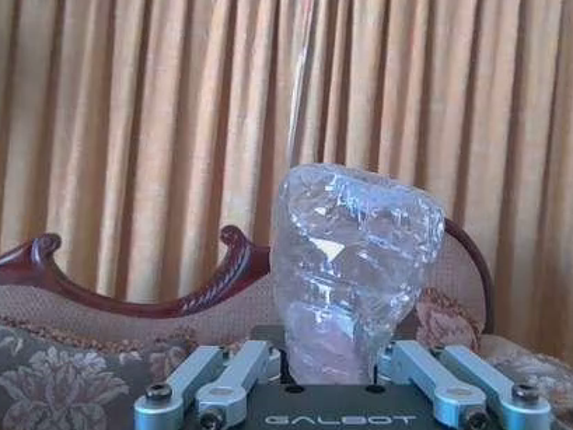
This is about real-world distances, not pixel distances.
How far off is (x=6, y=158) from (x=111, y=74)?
0.546m

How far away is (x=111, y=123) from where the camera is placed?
2207 millimetres

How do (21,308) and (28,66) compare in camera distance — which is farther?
(28,66)

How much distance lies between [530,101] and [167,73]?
147.3 cm

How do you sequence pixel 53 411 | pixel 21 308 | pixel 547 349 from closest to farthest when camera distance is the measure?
1. pixel 53 411
2. pixel 21 308
3. pixel 547 349

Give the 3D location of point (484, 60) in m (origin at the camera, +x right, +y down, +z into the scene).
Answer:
(0.808, -0.631, 2.217)

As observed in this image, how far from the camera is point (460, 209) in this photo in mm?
2226

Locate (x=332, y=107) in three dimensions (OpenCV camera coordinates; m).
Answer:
(0.187, -0.436, 2.208)

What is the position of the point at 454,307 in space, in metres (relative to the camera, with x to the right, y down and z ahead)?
(0.436, 0.240, 1.416)

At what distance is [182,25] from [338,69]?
0.648 metres

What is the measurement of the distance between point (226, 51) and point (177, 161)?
48.6 centimetres

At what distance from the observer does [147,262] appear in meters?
2.190

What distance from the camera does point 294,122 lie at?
7.160ft

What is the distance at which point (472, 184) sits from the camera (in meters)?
2.219

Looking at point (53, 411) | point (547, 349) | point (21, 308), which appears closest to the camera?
point (53, 411)

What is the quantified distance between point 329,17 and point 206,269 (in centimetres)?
113.1

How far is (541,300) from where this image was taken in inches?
86.79

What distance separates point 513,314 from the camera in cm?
220.7

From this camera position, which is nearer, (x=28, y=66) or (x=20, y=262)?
(x=20, y=262)

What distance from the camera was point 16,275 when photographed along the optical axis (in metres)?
1.661

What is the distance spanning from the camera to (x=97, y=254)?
2.220 meters

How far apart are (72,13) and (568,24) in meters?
2.021

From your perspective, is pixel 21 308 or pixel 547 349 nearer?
pixel 21 308
